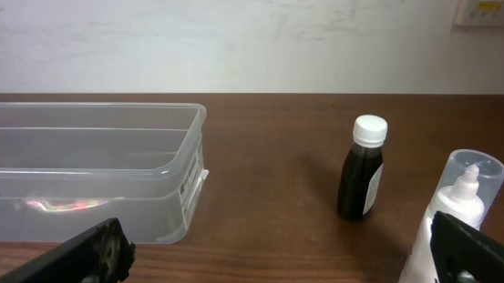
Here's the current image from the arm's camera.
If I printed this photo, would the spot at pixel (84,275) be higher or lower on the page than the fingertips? lower
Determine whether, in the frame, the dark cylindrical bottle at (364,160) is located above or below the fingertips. above
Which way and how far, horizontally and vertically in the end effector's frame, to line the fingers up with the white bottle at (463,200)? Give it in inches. 4.5 to the right, 1.6 down
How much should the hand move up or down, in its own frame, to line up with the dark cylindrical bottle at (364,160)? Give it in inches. 3.1 down
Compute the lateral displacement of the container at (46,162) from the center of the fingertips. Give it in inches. 11.7 to the left
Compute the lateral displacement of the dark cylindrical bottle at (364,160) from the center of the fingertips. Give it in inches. 3.7 to the right
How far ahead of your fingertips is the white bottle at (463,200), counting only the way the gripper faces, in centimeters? 6.7
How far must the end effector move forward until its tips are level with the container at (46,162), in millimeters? 263
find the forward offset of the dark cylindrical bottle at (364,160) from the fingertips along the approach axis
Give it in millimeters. 175
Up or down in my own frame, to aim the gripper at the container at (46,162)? down
